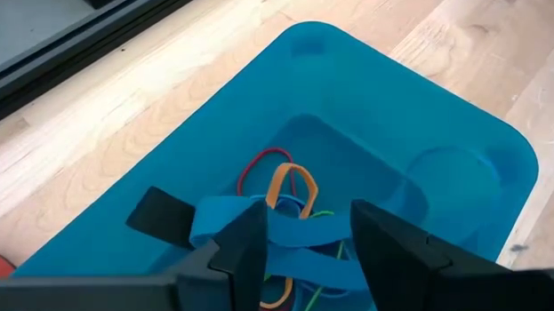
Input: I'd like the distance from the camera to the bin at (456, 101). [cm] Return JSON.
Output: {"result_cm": 12.7}
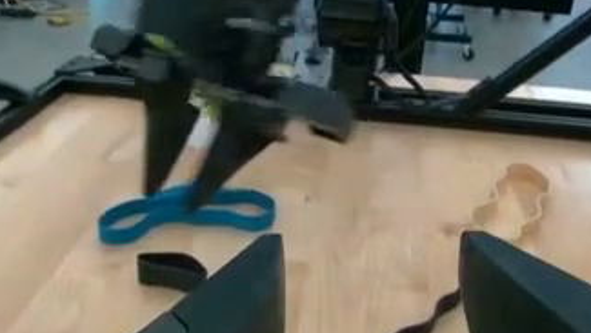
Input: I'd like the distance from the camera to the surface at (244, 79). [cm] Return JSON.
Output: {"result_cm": 36.2}
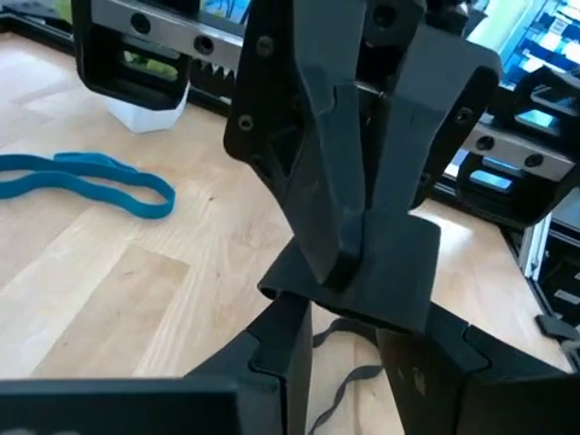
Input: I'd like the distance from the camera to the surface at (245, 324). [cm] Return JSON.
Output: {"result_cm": 27.8}
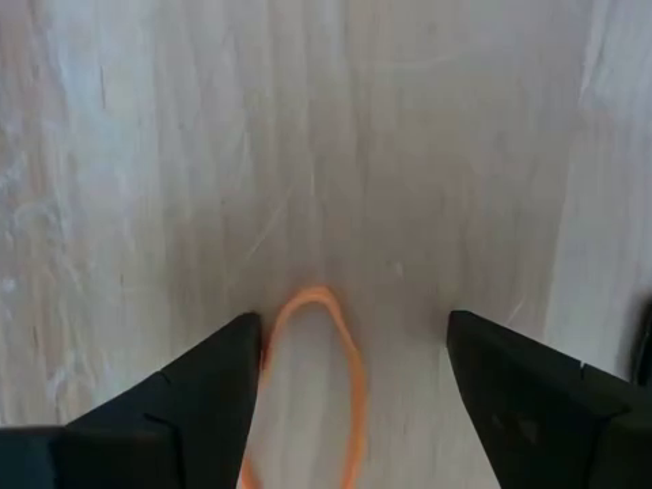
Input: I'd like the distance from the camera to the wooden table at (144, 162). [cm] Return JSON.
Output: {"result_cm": 9.3}
